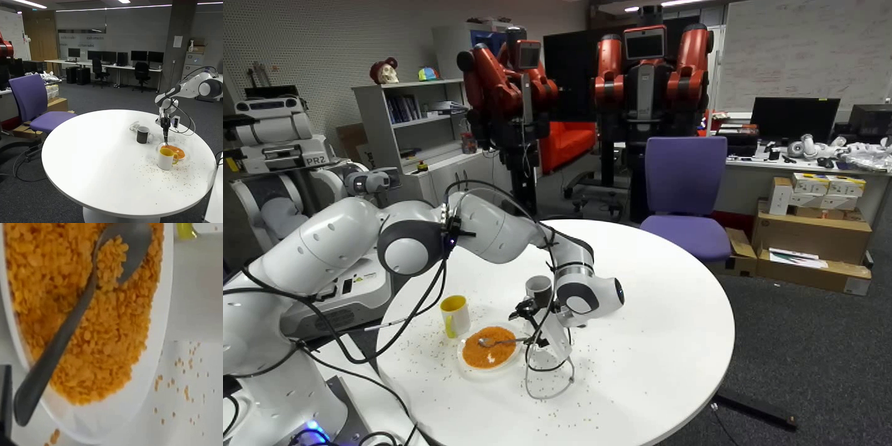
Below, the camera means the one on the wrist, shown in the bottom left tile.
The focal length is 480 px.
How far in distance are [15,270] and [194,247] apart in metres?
0.197

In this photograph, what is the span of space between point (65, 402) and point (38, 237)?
69mm

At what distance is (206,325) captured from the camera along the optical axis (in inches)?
13.22

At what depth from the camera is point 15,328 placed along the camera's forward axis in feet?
0.482

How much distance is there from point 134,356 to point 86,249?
0.083 metres

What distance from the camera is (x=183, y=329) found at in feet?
1.140

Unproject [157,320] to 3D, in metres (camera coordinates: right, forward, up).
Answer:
(0.026, 0.292, 0.009)

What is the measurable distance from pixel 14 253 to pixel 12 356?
0.040 metres

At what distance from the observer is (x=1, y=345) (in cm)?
17.1

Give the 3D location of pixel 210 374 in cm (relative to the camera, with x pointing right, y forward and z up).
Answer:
(10.1, 52.0, -4.2)

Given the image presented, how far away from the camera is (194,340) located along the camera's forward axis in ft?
1.172

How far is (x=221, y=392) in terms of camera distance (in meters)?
0.583

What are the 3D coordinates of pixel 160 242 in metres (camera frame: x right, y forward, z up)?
(0.027, 0.275, 0.052)

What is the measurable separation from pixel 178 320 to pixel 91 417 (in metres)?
0.144

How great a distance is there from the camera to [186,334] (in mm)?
352

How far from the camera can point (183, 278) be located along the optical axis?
33.1cm

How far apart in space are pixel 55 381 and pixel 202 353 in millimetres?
310

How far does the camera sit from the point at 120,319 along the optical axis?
0.814 ft
